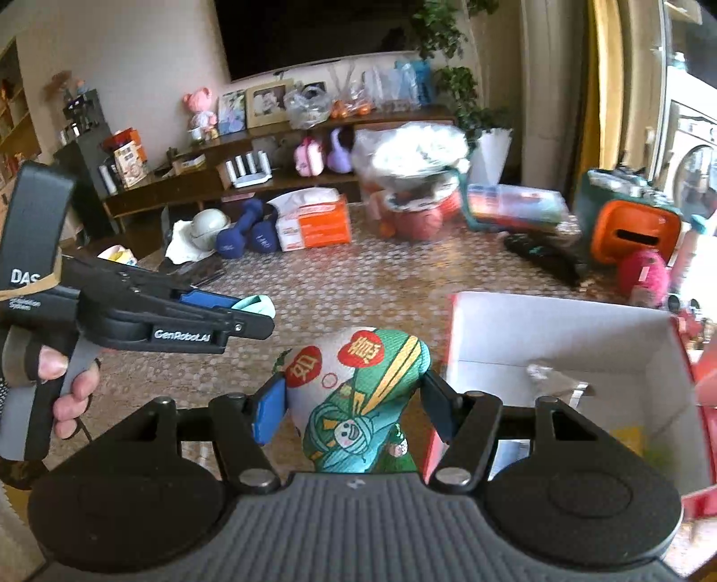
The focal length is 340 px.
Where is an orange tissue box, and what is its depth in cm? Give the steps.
Position in the image: (312, 219)
Opposite edges: (276, 222), (348, 212)
Size in the image = sqrt((348 - 276)^2 + (222 - 212)^2) = 73 px
Actual size: about 13.5 cm
Distance = focal length * actual size / size in the image = 340 * 13.5 / 73 = 62.9 cm
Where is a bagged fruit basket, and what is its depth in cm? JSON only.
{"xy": [409, 168], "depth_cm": 50.0}
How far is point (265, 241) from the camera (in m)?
0.63
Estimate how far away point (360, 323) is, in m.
0.48
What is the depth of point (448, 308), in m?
0.47
